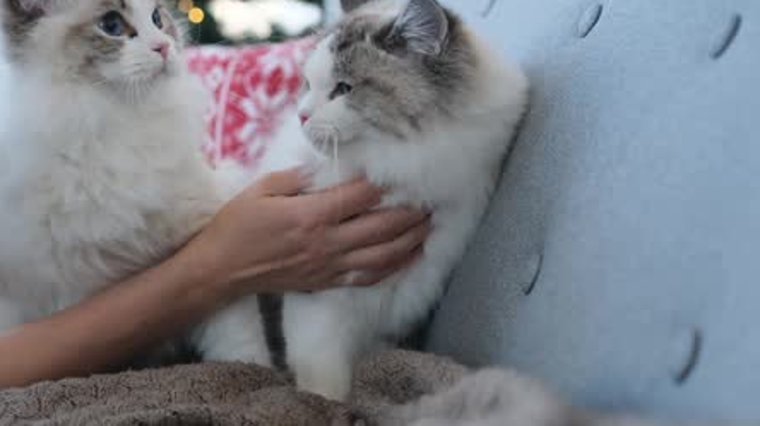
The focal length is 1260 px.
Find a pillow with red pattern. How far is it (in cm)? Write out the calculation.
Position in the image: (247, 94)
Endpoints: (213, 163), (274, 43)
Span in the image = √((274 - 213)² + (163 - 43)²) = 135 px
Real span ≈ 13.3 cm
Distance = focal length × real span / span in the image = 1260 × 13.3 / 135 = 124.1 cm
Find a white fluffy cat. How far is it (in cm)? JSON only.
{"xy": [81, 139], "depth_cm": 95.3}
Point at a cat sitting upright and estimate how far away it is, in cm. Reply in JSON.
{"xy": [399, 144], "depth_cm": 92.4}
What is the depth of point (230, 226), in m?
0.94
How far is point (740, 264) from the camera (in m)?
0.66
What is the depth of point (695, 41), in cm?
73.5
